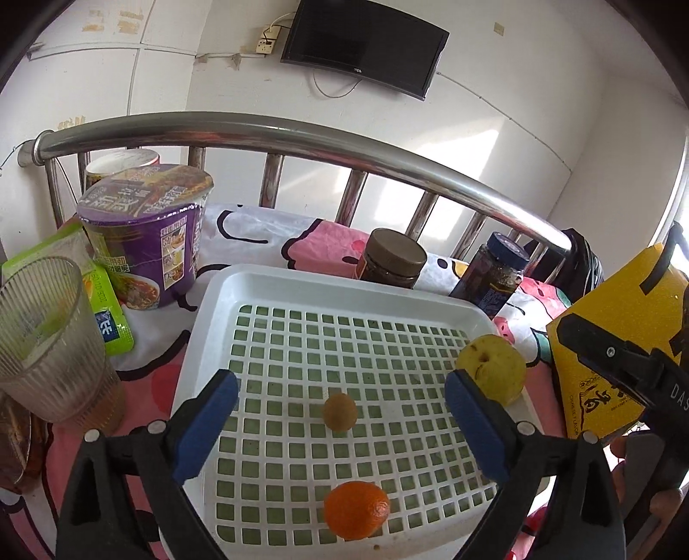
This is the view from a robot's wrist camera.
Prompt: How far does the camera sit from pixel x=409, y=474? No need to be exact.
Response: approx. 16 centimeters

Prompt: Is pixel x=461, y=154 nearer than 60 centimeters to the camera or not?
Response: no

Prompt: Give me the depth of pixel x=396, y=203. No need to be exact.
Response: approx. 152 centimeters

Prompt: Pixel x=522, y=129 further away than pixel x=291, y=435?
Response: yes

